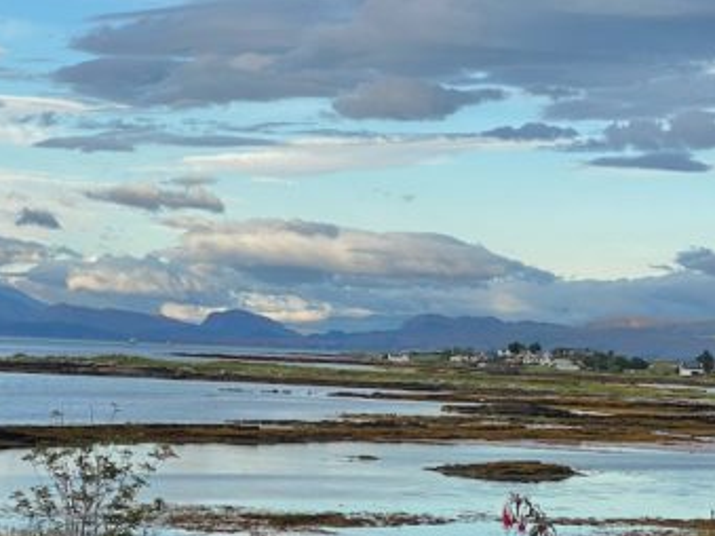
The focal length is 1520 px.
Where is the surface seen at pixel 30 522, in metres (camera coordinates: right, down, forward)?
(-8.53, 6.65, 39.42)

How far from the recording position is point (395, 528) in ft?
151

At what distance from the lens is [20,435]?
77.4m

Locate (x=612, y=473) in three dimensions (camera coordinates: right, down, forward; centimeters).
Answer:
(1164, 946, 7275)

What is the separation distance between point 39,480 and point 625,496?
75.2 ft

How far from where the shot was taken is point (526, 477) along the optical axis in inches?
2675

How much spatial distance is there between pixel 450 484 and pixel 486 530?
17.2m

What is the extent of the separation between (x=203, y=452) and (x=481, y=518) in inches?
1073

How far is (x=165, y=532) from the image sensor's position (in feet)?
136

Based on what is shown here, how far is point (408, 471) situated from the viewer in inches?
2714

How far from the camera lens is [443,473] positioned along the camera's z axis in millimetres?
67525

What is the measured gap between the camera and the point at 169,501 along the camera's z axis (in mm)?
51235

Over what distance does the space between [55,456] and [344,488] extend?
3007 cm

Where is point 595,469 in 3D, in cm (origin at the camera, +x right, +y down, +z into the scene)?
(1118, 953, 7472)

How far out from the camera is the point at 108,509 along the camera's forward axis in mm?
32067

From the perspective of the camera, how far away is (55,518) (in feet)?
119
